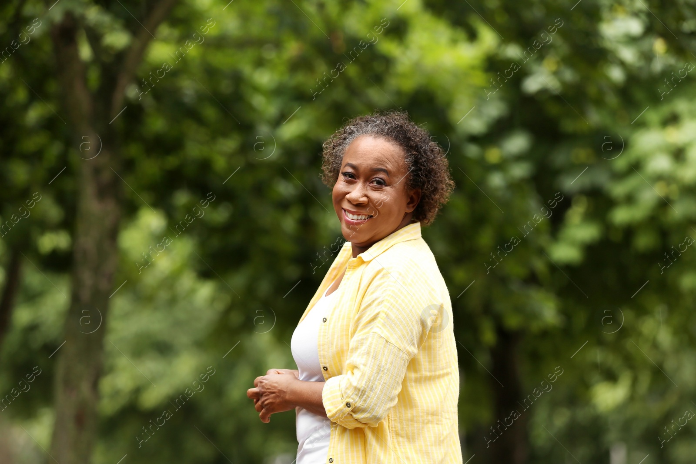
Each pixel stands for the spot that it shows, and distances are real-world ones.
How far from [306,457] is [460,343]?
1133cm

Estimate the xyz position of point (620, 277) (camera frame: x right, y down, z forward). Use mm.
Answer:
(3050, 507, 17312)

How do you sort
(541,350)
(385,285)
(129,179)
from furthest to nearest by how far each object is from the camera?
(541,350), (129,179), (385,285)

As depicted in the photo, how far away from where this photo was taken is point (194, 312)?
29.0 metres

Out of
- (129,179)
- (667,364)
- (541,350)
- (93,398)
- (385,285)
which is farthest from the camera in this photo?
(667,364)

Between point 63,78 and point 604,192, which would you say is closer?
point 63,78

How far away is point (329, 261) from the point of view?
13461mm

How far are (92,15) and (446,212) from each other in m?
3.63

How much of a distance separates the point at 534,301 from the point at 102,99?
4433 millimetres

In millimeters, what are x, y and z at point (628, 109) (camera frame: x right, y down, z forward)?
(2818, -1233, 15523)

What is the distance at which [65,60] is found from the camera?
10992 millimetres

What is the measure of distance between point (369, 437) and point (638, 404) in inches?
886

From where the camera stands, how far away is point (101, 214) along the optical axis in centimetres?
1103

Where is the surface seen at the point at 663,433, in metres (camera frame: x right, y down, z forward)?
(5.59, 3.57, 27.39)

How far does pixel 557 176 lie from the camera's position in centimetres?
1659

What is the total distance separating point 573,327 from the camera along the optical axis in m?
17.8

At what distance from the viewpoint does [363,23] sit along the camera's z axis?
50.6 ft

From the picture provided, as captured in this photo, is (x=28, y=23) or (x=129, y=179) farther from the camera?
(x=129, y=179)

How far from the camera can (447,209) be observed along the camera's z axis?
12.9 metres

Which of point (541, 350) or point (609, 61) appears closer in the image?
point (609, 61)

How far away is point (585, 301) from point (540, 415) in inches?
524

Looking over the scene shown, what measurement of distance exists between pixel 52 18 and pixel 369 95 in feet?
15.1

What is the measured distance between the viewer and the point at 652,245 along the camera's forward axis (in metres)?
15.9
